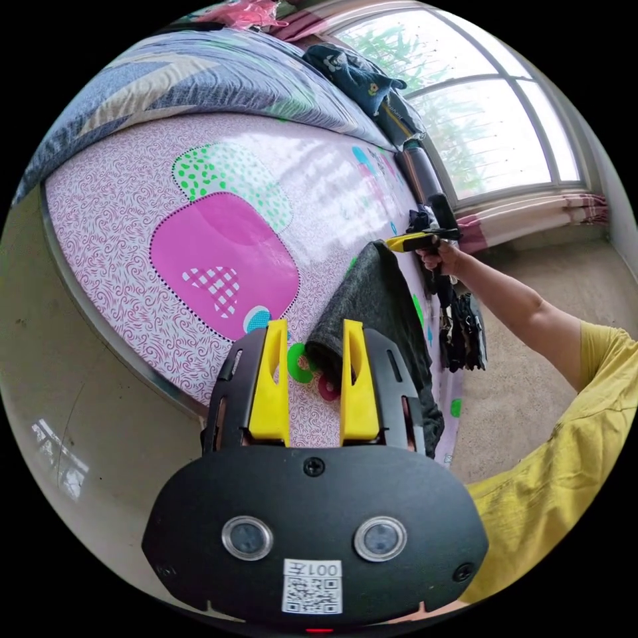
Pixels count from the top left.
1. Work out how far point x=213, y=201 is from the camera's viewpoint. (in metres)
0.166 m
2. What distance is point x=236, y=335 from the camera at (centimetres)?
18.0 cm
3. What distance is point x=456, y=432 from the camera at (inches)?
37.1 in
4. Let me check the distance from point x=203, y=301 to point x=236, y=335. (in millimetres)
48 mm
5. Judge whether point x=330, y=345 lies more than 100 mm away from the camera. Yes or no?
Yes
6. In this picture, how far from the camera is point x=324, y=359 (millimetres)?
266 mm
